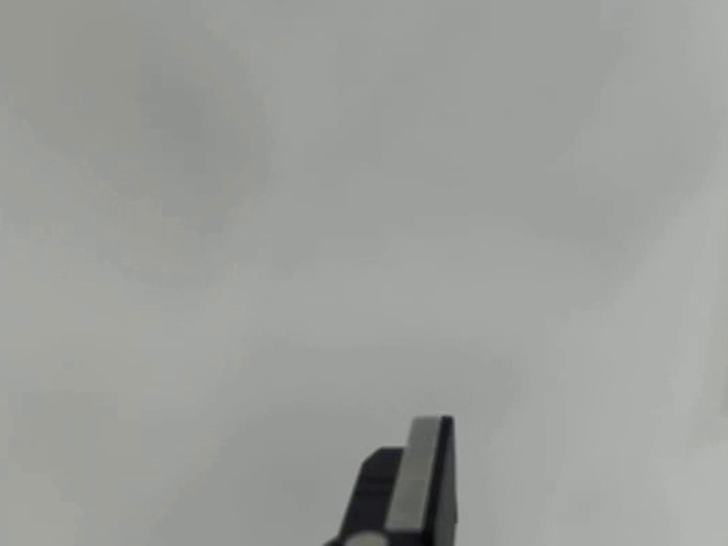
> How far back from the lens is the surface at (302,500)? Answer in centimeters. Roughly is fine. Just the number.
23
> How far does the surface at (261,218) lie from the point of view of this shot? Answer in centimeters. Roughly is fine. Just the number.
21
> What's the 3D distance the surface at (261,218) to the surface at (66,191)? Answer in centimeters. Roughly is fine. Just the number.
4
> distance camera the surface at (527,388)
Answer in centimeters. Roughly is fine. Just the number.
22
